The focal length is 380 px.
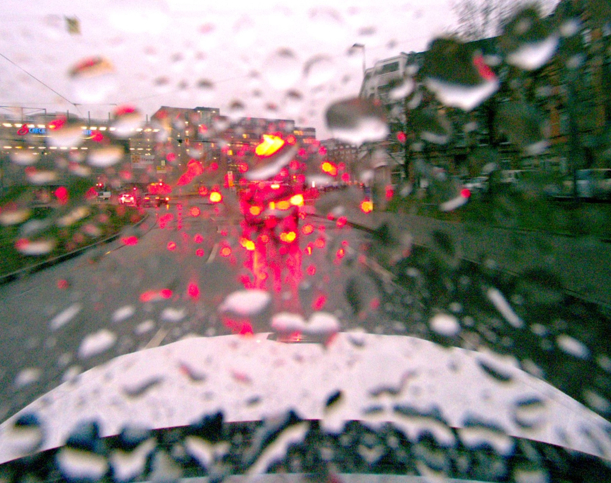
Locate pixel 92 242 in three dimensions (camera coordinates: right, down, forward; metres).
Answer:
(-6.12, 0.00, 10.87)

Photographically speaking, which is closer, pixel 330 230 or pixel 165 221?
pixel 330 230

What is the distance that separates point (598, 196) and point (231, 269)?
17112 mm

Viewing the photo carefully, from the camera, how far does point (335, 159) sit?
2767 cm

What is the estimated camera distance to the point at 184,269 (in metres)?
7.64

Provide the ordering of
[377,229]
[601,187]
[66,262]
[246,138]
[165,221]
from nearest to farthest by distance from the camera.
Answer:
[66,262] < [377,229] < [601,187] < [246,138] < [165,221]

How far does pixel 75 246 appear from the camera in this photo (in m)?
10.2

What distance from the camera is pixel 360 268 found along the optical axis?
7709mm

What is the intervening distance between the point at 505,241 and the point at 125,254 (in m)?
9.02

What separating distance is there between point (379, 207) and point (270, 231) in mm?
10055

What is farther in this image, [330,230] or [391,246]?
[330,230]

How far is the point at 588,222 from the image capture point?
33.3 feet

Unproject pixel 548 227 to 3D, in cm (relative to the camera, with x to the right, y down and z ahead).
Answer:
(634, -41, 1032)

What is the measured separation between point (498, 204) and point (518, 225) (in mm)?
7374

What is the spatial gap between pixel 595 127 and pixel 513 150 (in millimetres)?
13074

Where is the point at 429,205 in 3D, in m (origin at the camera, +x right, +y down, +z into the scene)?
(6.82, -2.07, 21.30)

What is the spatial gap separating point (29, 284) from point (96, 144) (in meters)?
31.8

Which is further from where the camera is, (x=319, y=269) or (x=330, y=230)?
(x=330, y=230)

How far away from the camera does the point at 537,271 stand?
6.35 metres

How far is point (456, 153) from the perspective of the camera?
4747 cm

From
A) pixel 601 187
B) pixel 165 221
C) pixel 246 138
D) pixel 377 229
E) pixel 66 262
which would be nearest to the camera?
pixel 66 262

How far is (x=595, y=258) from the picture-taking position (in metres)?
6.74

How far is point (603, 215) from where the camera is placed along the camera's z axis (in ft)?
36.0
